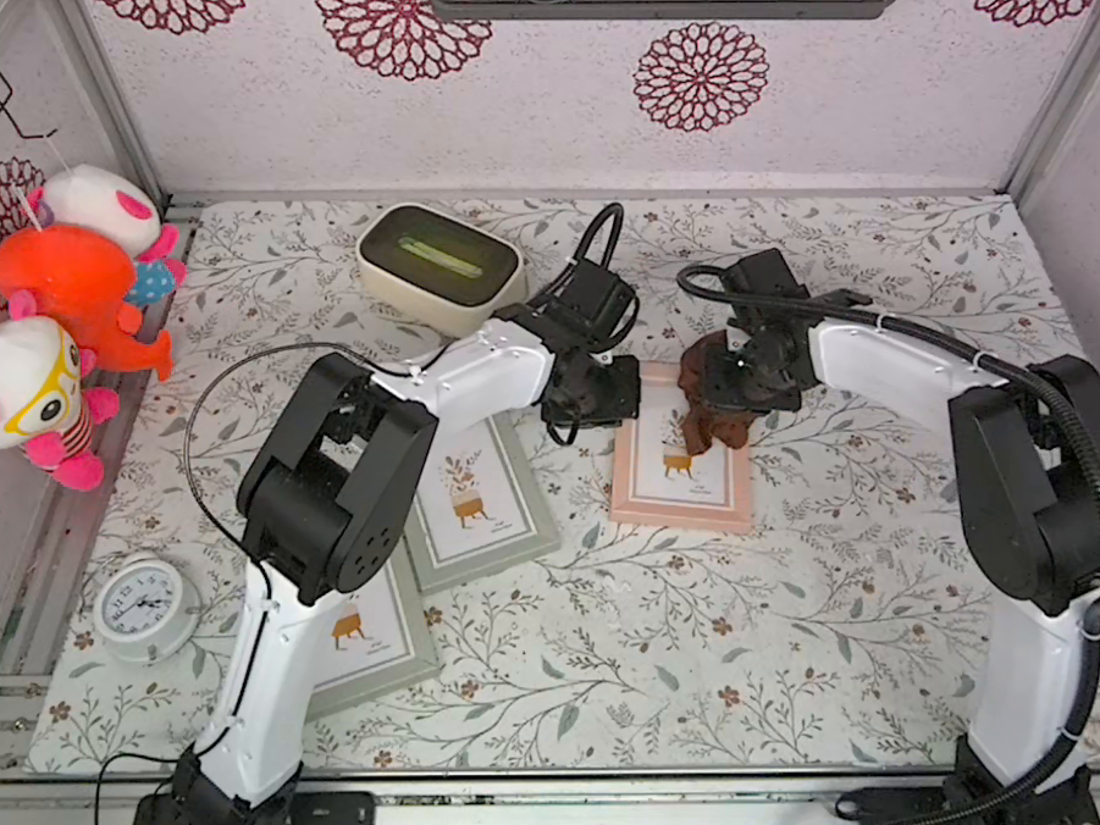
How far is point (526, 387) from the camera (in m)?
0.716
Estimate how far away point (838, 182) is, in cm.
127.3
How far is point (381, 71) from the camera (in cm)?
113.2
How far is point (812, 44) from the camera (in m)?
1.114
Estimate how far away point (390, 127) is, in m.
1.204
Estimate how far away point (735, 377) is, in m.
0.889
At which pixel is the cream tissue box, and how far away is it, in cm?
(418, 267), 107.9 cm
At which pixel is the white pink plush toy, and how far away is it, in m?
(100, 200), 0.958 m
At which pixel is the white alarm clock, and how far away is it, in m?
(148, 607), 0.847 m
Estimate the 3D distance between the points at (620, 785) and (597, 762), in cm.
2.7
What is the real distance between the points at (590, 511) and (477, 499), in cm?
11.8
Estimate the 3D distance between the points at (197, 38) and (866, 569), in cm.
95.6
